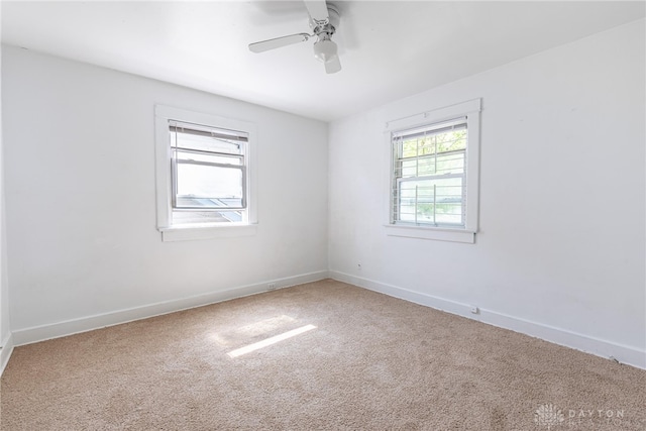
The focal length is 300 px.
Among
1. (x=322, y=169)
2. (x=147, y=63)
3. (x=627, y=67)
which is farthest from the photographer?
(x=322, y=169)

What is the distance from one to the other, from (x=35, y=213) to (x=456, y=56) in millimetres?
3814

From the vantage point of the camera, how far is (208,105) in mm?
3402

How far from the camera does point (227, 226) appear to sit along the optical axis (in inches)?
141

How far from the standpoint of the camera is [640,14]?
2.01m

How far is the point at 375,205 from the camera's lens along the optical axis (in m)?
3.94

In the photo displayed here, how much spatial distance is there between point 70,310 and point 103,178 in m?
1.22

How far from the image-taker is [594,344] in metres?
2.28

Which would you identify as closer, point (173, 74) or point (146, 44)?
point (146, 44)

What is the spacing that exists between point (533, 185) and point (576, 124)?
542 mm

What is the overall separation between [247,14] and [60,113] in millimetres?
1924

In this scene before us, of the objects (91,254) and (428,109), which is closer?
(91,254)

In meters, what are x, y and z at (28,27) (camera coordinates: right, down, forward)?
(-2.12, -1.36, 2.14)

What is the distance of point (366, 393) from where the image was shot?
5.97 feet

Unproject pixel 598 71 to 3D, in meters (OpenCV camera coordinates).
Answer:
(2.09, -1.10, 2.25)

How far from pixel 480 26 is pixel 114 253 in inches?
144

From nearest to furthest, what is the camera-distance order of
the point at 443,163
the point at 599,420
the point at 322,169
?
the point at 599,420 < the point at 443,163 < the point at 322,169

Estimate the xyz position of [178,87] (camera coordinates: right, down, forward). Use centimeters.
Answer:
(-156, -138, 319)

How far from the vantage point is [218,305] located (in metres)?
3.40

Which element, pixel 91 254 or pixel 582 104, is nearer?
pixel 582 104

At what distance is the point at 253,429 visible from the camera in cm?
153

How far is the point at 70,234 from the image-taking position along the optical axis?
263 cm

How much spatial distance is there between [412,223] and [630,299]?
6.26 feet
